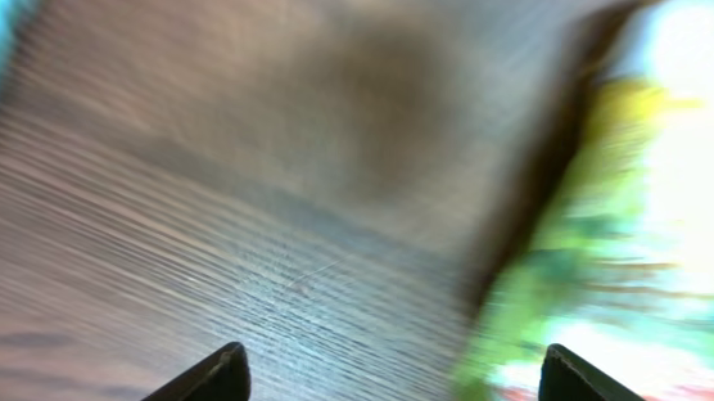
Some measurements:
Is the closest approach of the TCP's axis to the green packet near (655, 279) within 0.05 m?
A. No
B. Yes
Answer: A
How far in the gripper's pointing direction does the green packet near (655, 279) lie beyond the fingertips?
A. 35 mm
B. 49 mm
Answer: B
